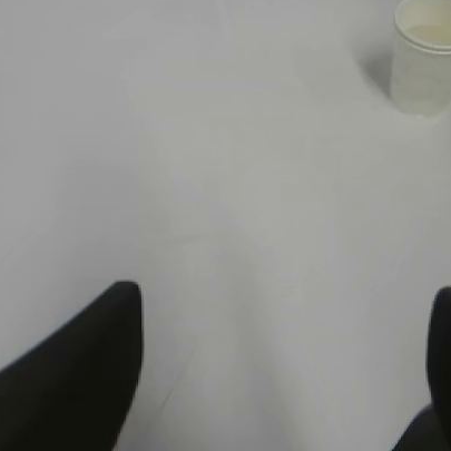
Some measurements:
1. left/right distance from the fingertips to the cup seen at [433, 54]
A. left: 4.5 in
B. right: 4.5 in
B
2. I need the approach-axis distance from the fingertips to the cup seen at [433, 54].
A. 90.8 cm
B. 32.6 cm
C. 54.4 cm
B
